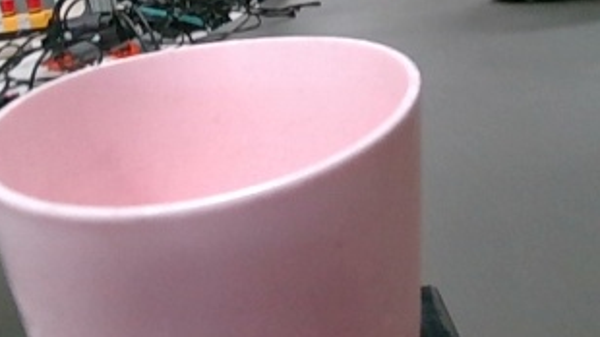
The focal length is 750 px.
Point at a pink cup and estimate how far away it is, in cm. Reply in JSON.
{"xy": [204, 208], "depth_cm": 8.2}
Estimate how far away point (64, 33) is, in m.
1.26
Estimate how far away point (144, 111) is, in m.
0.14
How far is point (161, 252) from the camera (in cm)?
8.3
